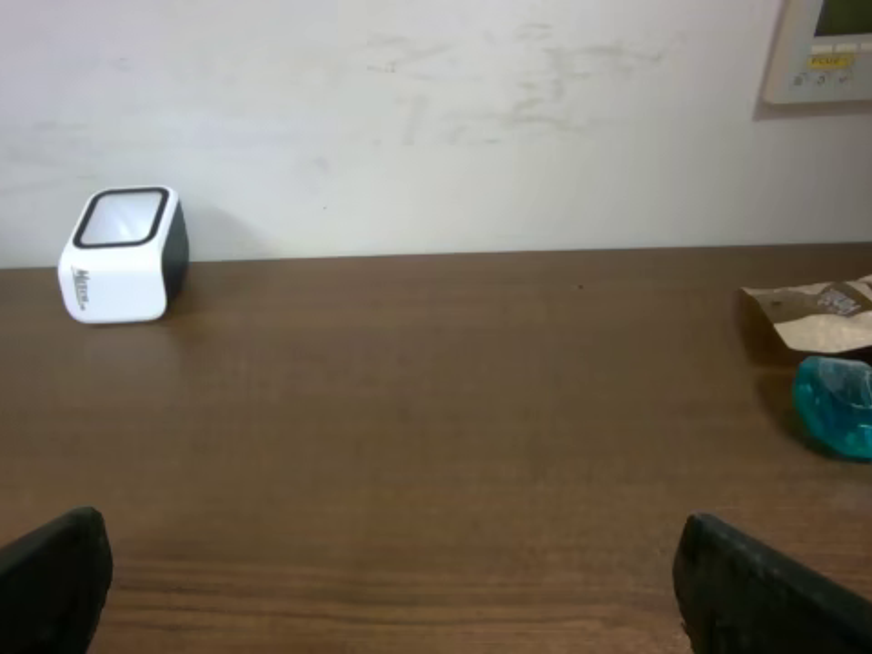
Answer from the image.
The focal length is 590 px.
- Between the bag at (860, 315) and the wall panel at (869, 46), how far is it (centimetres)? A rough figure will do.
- It's about 28 centimeters.
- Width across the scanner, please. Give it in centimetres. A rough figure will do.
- I'd say 11 centimeters.
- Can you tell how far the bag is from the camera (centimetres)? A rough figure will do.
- Around 41 centimeters.
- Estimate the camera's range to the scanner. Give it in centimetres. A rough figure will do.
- Estimated at 50 centimeters.
